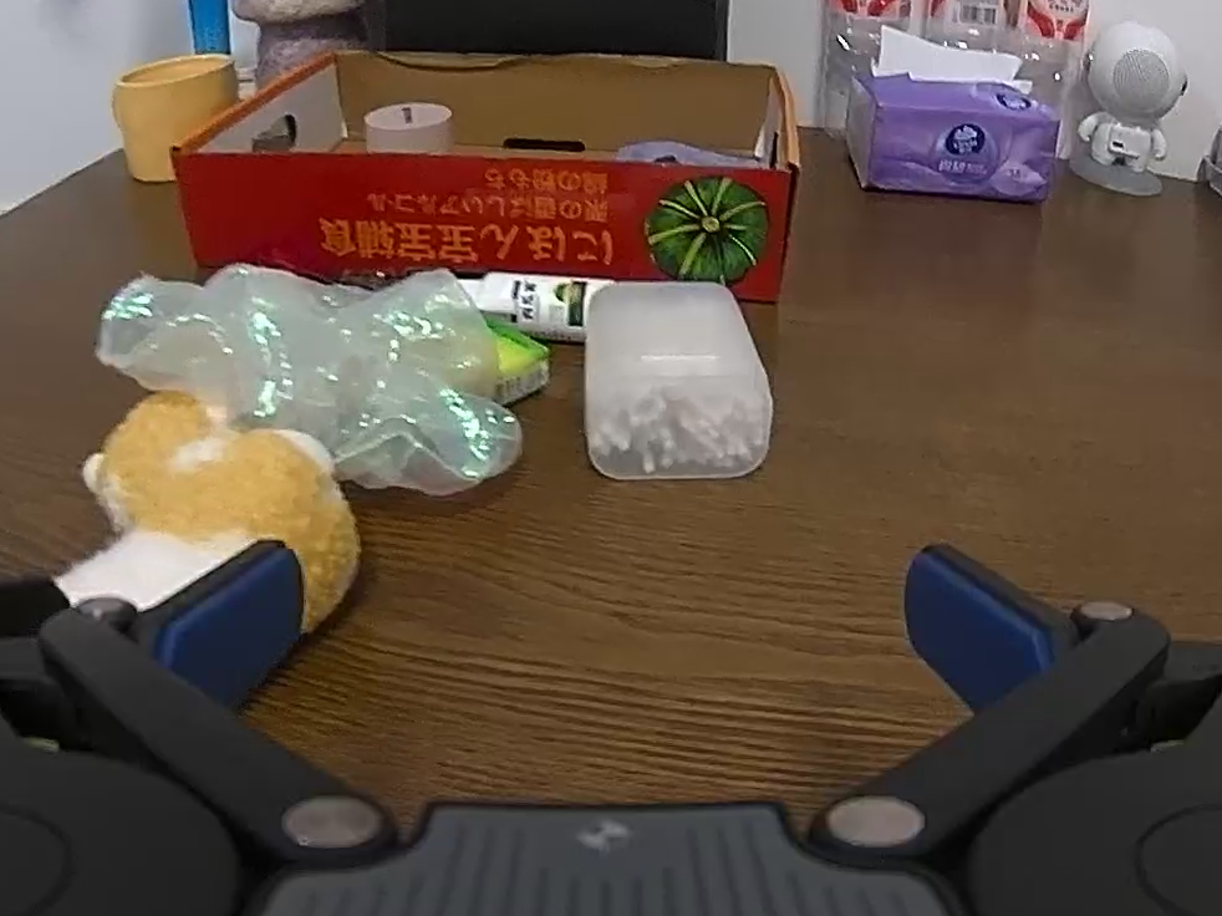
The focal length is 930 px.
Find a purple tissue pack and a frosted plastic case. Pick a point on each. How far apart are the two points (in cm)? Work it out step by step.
Purple tissue pack: pixel (962, 138), depth ≈ 58.1 cm
Frosted plastic case: pixel (678, 397), depth ≈ 32.1 cm
Difference across the image ≈ 26.3 cm
Depth difference = 58.1 - 32.1 = 26.0 cm
Total distance = √(difference across the image² + depth difference²) = √(26.3² + 26.0²) = 37.0 cm
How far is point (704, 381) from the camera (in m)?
0.319
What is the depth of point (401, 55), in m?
0.645
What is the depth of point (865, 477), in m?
0.337
